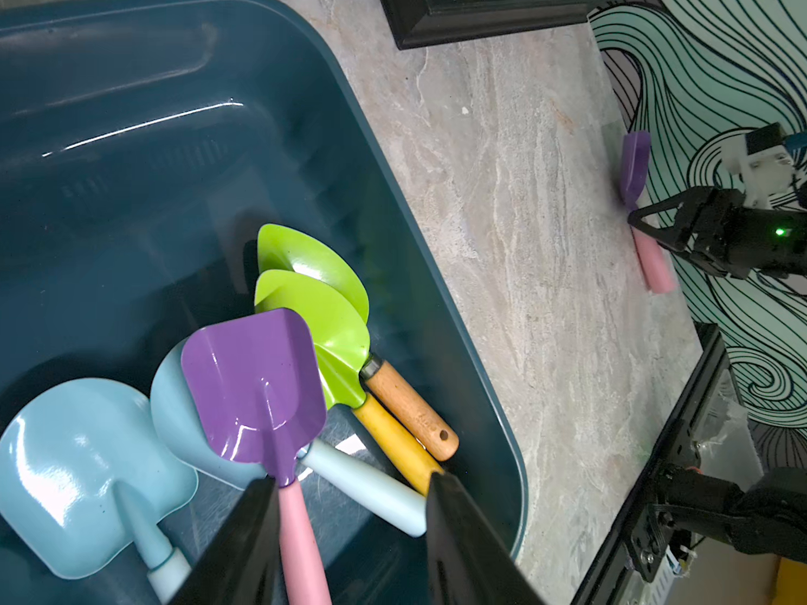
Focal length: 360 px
Input: After turning the picture upside down, would the purple shovel at pixel [246, 359] end up nearer the bottom edge than the pale blue shovel at pixel [88, 479]?
Output: Yes
Input: If the arm carries something sideways from the purple shovel at pixel [246, 359] to the pale blue shovel at pixel [88, 479], which direction does it move across the picture, right or left?
Output: Left
Input: If this photo were rotated 180 degrees, which side would the pale blue shovel at pixel [88, 479] be on, right or left?
Output: Right
Input: Does a rightward nudge carry the purple shovel at pixel [246, 359] away from the centre or toward the centre of the image?
Output: Toward the centre
